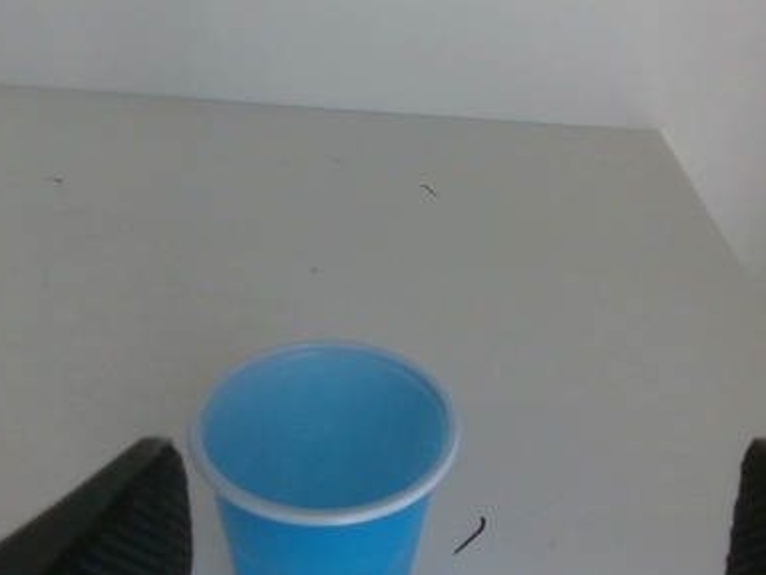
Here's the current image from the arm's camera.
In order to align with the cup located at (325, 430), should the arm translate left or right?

left

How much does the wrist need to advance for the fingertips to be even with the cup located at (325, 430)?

0.143 m

